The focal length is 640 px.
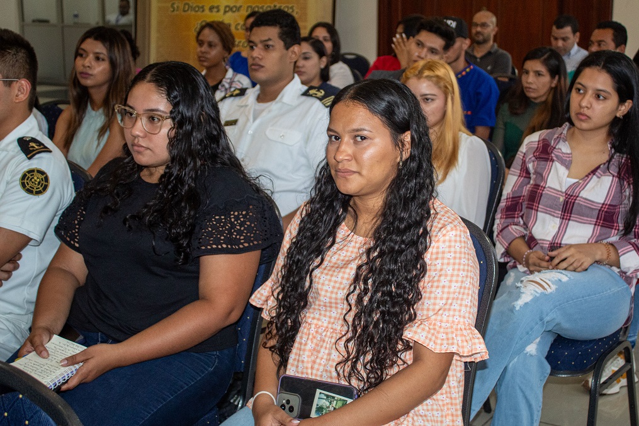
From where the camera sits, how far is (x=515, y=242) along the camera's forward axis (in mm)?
2109

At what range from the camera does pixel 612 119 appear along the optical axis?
6.73 ft

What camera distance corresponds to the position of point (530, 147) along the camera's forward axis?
2215 millimetres

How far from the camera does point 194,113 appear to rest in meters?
1.58

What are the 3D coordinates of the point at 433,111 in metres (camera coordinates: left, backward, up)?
(-0.43, -2.42, 0.38)

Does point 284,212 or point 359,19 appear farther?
point 359,19

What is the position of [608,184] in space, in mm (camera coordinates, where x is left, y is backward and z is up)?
(-895, -1986, 89)

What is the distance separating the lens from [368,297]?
4.25 ft

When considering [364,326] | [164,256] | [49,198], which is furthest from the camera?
[49,198]

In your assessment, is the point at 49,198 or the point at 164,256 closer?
the point at 164,256

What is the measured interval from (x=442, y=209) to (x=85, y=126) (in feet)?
7.23

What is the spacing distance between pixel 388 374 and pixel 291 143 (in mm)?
1464

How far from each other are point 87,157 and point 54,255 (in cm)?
122

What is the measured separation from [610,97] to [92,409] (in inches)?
67.7

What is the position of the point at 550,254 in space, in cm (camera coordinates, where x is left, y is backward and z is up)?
(-71, -196, -13)

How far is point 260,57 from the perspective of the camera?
2.85 metres

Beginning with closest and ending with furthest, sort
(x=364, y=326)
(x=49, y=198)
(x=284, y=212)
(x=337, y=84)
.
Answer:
(x=364, y=326) < (x=49, y=198) < (x=284, y=212) < (x=337, y=84)

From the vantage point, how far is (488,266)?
4.73 ft

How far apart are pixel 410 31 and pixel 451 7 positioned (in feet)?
6.68

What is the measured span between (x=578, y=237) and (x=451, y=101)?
2.38 feet

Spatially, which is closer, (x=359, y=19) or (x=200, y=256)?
(x=200, y=256)

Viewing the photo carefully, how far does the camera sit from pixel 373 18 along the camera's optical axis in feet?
23.5

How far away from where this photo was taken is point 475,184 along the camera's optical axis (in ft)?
7.68
